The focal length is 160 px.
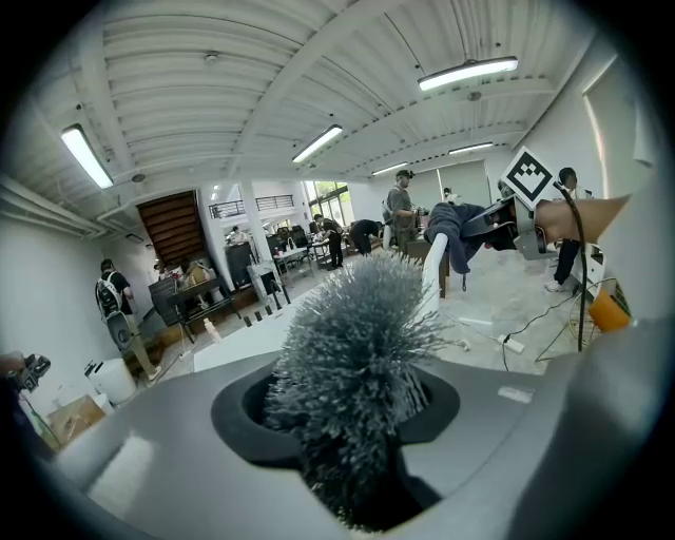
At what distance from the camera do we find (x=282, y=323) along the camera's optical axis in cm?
115.2

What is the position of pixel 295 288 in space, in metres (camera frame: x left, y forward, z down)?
(0.974, 3.612, 0.456)

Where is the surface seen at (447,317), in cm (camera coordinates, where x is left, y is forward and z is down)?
(-123.1, 153.4, 55.1)

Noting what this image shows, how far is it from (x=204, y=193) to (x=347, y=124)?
3.299m

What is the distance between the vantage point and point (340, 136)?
9.268 ft

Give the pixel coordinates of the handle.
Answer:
(430, 269)

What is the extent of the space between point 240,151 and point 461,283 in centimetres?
410.4

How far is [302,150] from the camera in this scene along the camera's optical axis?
2.414 metres

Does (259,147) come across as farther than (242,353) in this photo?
Yes

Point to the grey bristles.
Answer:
(352, 343)

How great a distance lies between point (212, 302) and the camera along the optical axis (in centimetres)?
296.2

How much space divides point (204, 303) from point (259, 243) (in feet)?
5.626

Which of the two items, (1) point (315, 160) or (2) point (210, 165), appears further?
(1) point (315, 160)

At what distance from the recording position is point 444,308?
1.725 meters

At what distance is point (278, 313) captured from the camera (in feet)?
4.252

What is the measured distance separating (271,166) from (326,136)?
6.300 ft

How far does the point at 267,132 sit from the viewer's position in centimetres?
199.4

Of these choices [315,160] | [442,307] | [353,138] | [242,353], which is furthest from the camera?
[315,160]

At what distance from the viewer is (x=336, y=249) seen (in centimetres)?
432.4
